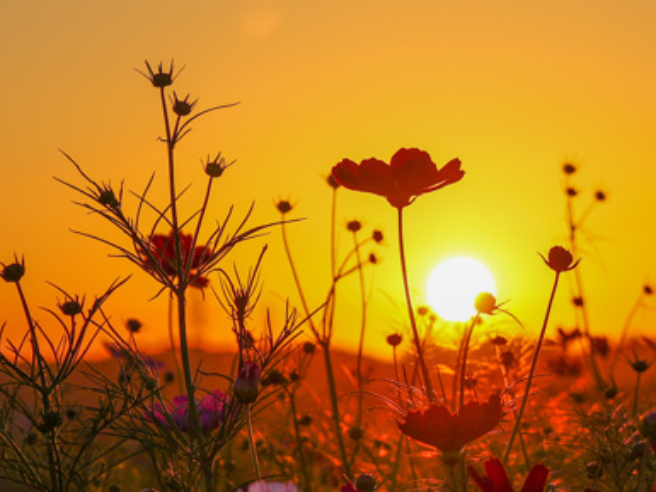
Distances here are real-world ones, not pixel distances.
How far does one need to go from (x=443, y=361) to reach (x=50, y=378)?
3.12 ft

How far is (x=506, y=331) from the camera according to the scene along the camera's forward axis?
2.91m

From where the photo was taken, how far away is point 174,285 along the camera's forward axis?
200 centimetres

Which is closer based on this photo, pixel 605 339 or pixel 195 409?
pixel 195 409

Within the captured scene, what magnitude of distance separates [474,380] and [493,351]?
32 cm

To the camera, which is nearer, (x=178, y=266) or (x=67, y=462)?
(x=178, y=266)

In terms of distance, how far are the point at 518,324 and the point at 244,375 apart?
883 mm

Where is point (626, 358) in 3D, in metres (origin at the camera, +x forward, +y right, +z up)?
(2.83, 0.65, -0.24)

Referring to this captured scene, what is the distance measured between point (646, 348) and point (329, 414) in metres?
0.81

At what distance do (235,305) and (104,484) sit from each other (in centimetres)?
113

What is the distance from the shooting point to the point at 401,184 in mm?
2481

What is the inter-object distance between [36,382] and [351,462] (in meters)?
0.91

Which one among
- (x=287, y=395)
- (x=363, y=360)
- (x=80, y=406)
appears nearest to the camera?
(x=80, y=406)

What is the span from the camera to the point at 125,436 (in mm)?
2063

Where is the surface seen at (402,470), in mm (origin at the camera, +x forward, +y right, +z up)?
(3214, 183, -548)

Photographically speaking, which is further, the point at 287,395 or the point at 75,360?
the point at 287,395

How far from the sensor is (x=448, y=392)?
267 centimetres

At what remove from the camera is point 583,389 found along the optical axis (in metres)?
3.29

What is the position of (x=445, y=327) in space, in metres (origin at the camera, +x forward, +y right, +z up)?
(2.95, 0.27, -0.18)

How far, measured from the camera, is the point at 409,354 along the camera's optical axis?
282 centimetres

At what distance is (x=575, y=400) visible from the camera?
106 inches

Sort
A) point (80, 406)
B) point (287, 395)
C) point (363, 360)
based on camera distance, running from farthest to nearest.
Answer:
1. point (363, 360)
2. point (287, 395)
3. point (80, 406)

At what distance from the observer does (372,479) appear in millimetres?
1925
